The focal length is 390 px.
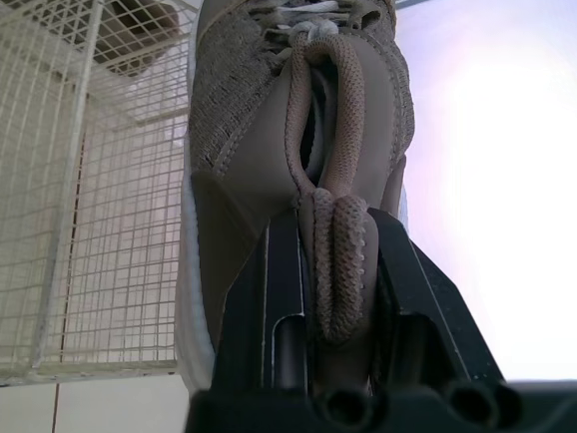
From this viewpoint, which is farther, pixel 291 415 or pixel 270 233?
pixel 270 233

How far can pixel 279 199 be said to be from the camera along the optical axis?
0.295 feet

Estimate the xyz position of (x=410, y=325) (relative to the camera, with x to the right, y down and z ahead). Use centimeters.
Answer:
(1.9, 1.7, 6.1)

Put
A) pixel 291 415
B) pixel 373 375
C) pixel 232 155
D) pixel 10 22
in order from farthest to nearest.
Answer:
pixel 10 22
pixel 232 155
pixel 373 375
pixel 291 415

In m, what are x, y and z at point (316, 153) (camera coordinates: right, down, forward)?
(0.007, -0.016, 0.097)

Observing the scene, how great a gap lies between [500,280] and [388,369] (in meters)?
0.627

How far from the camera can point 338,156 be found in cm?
8.8

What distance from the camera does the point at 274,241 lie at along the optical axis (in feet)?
0.233

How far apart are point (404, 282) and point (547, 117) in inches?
30.64

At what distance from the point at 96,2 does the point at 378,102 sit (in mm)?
258

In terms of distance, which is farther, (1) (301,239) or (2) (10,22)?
(2) (10,22)

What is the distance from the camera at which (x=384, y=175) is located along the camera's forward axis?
0.096 m

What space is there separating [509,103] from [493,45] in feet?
0.441

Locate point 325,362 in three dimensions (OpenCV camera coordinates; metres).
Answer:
(0.007, 0.026, 0.069)

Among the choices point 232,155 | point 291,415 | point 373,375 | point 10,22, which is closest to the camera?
point 291,415

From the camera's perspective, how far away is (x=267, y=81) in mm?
111

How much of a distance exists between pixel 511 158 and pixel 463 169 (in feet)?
0.266

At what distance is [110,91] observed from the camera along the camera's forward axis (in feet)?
1.260

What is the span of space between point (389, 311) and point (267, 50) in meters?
0.092

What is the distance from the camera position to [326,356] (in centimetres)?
6.9

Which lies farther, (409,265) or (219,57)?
(219,57)

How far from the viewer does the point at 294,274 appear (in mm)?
64

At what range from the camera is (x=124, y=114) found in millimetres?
409
